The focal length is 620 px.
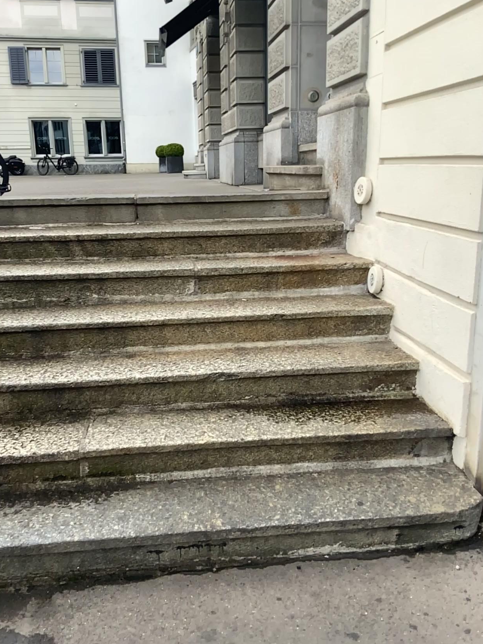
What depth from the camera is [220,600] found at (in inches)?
80.5

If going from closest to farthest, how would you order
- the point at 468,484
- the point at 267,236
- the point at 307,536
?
the point at 307,536 → the point at 468,484 → the point at 267,236

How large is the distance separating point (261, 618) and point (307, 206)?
9.08 ft

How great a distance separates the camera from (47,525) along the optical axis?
2194mm

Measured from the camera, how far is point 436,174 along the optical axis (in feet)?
8.66

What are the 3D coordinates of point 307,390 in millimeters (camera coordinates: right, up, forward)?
(297, -308, 2796)

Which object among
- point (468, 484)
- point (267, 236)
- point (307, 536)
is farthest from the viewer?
point (267, 236)

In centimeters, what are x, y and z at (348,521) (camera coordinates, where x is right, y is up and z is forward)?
(39, -72, 227)

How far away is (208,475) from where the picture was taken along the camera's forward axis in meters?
2.48

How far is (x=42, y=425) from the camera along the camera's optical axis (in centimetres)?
259

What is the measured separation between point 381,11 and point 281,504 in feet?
8.33

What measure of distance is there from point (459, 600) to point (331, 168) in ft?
8.96

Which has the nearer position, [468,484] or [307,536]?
[307,536]

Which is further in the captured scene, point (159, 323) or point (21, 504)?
point (159, 323)

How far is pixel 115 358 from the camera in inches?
112

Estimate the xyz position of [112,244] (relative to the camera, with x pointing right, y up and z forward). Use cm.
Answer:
(-74, 44, 355)

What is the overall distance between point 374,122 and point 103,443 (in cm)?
215

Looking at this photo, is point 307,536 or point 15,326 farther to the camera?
point 15,326

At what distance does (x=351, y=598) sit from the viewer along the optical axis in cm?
205

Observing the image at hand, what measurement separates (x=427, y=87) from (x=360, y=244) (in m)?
1.16

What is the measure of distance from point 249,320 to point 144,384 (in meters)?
0.68

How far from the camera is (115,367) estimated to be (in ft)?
9.15

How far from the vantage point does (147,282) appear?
329 centimetres
